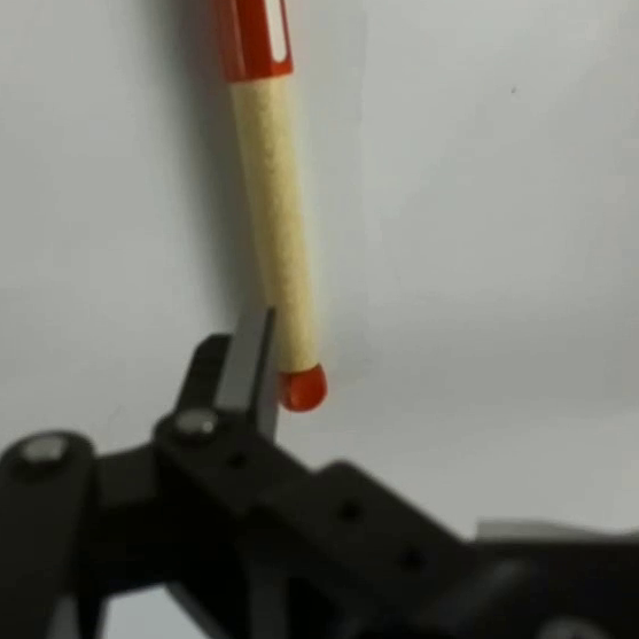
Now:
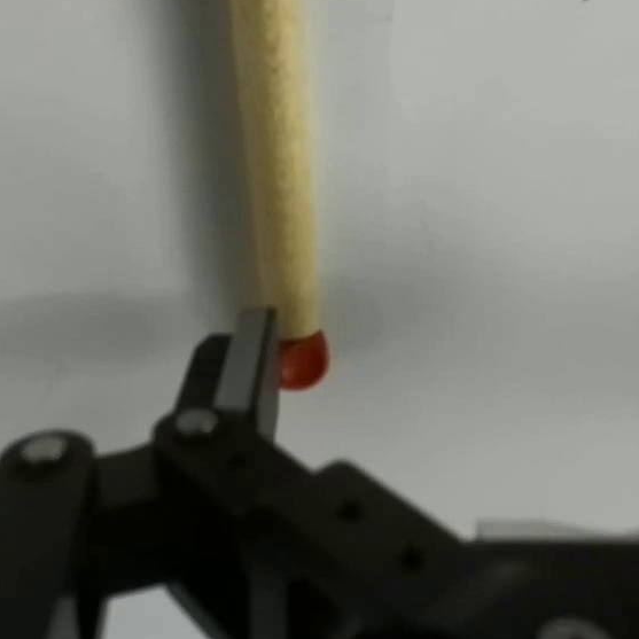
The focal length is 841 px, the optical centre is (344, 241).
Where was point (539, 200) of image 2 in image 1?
[490, 250]
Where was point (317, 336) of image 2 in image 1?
[316, 369]
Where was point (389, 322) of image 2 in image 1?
[375, 356]
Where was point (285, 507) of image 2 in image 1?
on the gripper
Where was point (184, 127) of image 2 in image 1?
[205, 217]
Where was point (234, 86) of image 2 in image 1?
[242, 183]
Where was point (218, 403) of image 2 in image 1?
on the gripper
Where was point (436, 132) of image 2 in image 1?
[402, 204]
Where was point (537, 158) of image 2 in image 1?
[485, 218]
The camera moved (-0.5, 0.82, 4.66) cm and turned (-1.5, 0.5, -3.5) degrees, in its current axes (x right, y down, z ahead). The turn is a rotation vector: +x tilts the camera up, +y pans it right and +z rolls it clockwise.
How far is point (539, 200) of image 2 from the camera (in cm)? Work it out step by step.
Same point in image 1: (490, 250)
Lens distortion: small
Corrected for the turn = (490, 250) rotated by (1.5, -0.5, 3.5) degrees = (482, 237)
Shift in x = 482 - 539 = -57 px
Pixels from centre = 482 - 344 = 138 px
Depth = (focal length * move right - pixels from centre * move ahead) / shift = (841 * (-0.5) - 138 * 4.66) / (-57) = (-420.5 - 643.08) / (-57) = -1063.58 / (-57) = 18.7 cm
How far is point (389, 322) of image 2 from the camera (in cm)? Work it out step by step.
Same point in image 1: (375, 356)
Lens distortion: small
Corrected for the turn = (375, 356) rotated by (1.5, -0.5, 3.5) degrees = (361, 335)
Shift in x = 361 - 389 = -28 px
Pixels from centre = 361 - 344 = 17 px
Depth = (focal length * move right - pixels from centre * move ahead) / shift = (841 * (-0.5) - 17 * 4.66) / (-28) = (-420.5 - 79.22) / (-28) = -499.72 / (-28) = 17.8 cm
